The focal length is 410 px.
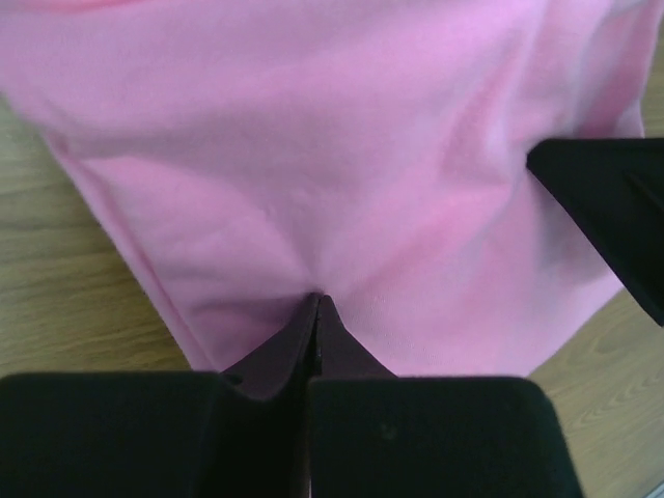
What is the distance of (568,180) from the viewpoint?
0.158 m

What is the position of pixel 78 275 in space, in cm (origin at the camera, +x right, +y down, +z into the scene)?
(-7.4, 0.6, 11.6)

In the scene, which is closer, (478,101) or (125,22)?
(125,22)

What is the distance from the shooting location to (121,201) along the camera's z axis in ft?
0.353

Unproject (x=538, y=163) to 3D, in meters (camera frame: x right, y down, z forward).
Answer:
(0.084, -0.037, 0.165)

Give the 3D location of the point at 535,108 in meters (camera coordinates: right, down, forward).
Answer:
(0.081, -0.058, 0.162)

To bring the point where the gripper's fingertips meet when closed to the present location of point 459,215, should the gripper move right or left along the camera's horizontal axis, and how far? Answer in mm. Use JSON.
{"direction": "right", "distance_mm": 55}

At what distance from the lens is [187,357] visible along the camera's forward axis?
133 mm

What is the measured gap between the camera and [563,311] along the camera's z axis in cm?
21.0

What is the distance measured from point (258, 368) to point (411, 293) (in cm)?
9.1

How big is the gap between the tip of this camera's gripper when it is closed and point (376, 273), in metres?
0.025

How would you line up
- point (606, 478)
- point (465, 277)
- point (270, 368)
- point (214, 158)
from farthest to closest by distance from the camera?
point (606, 478) > point (465, 277) > point (214, 158) > point (270, 368)

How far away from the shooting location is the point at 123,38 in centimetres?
9.6

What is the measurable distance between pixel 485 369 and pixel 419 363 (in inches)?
1.72

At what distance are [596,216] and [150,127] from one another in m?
0.154

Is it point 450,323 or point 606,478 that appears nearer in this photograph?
point 450,323

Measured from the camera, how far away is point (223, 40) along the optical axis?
0.105 m

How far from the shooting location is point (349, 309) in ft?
0.494

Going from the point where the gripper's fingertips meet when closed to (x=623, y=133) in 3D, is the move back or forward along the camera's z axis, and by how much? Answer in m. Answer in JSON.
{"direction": "forward", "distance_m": 0.033}

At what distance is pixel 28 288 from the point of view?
11.1cm

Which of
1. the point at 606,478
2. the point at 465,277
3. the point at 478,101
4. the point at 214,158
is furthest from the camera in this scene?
the point at 606,478

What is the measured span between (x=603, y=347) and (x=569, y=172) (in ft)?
0.663

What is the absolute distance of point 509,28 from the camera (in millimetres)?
141

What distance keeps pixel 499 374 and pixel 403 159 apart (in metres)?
0.126

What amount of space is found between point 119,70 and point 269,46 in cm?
3.8

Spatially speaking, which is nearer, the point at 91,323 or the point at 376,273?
the point at 91,323

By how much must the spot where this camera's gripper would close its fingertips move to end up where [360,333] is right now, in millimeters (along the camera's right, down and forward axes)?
(16, 12, 7)
